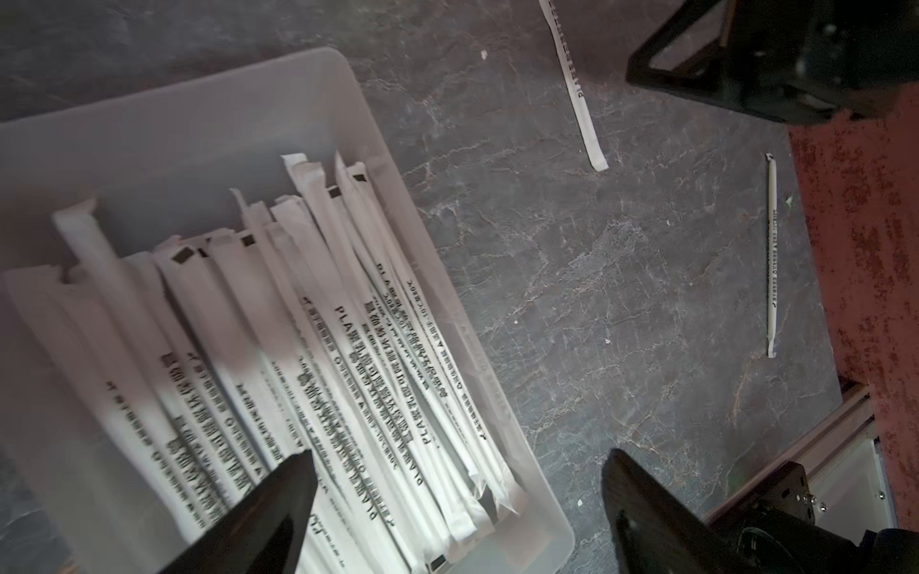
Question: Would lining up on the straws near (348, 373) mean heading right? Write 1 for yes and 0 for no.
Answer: 0

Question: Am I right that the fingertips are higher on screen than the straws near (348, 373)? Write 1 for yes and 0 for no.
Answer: 0.

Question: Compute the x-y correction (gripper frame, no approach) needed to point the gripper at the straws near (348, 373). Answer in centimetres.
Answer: The gripper should go 6.6cm left and 4.7cm down.

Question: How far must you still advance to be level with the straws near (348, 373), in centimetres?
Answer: Still 9.1cm.

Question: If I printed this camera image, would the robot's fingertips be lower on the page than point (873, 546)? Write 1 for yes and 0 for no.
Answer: 0.

